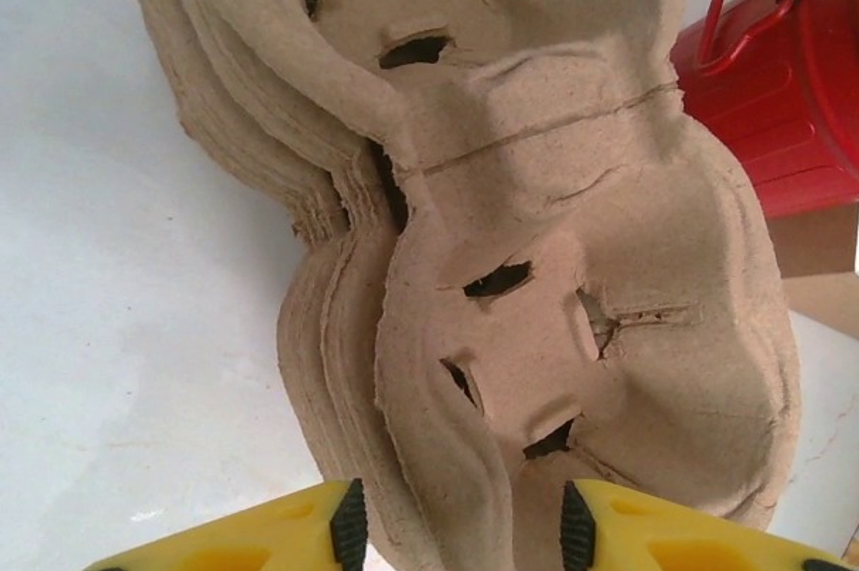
1. to point at the red cup @ [807, 89] how must the gripper move in left right and up down
4 in right, 2 in up
2. Camera view: the carriers @ [566, 317] left or right of the gripper?
Right
3. Find the distance between the carriers @ [566, 317] and the camera.
Around 6 in
